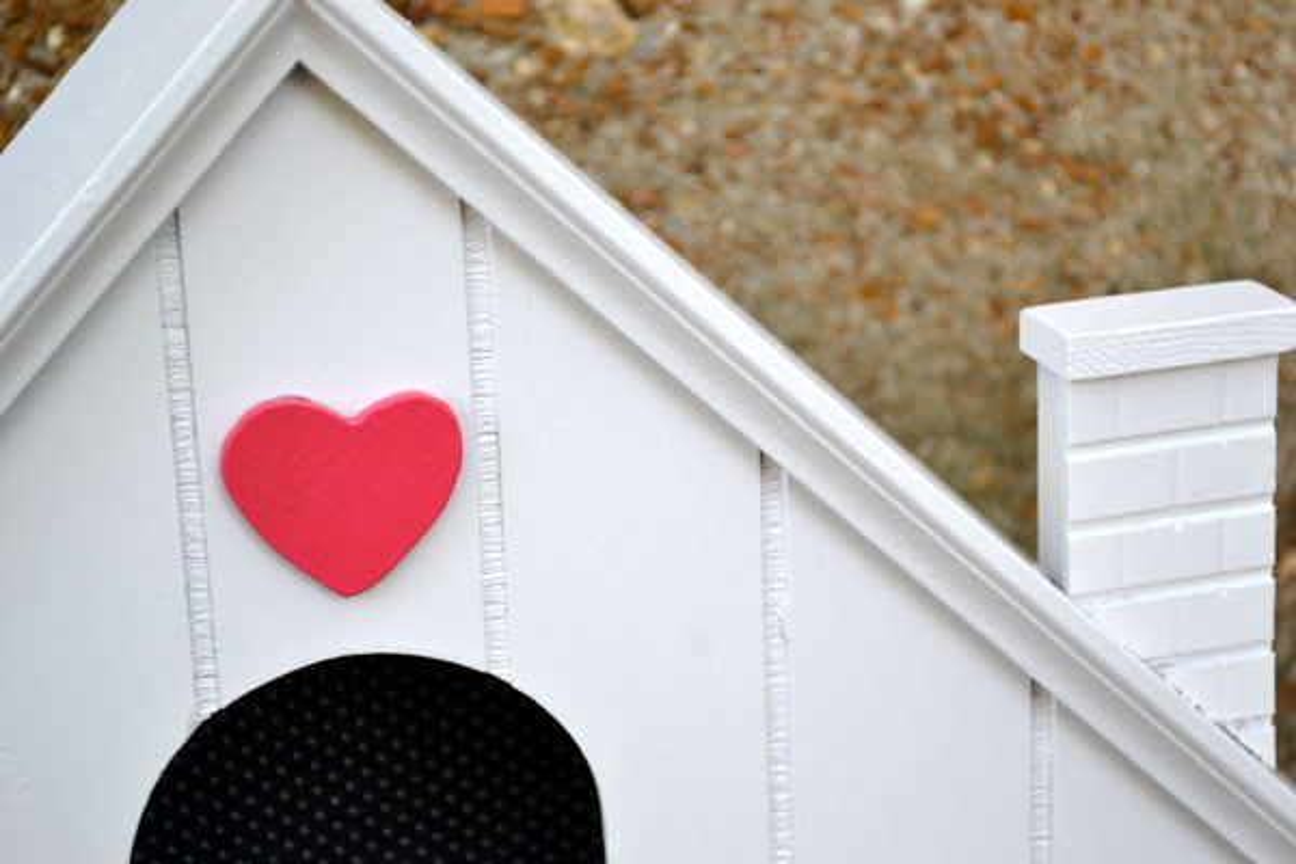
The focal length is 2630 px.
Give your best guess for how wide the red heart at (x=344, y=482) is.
9.4 centimeters
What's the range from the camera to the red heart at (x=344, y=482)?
106.6 centimeters
